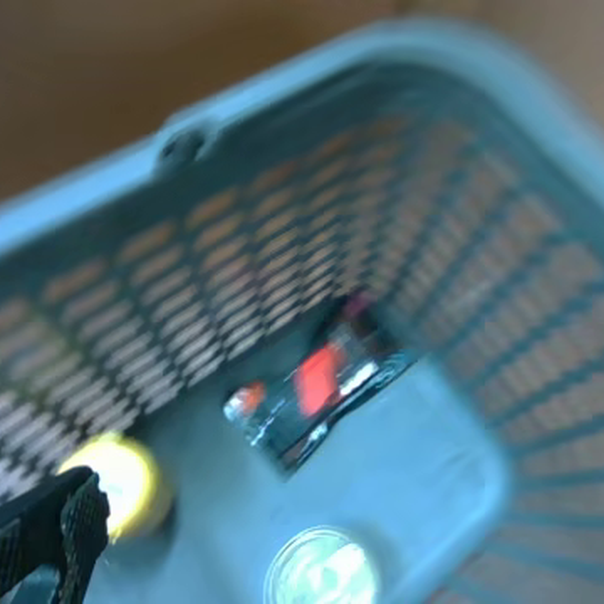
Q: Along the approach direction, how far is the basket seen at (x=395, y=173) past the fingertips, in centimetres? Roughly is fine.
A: 27 cm
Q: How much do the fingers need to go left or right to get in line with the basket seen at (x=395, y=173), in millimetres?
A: Right by 10 mm
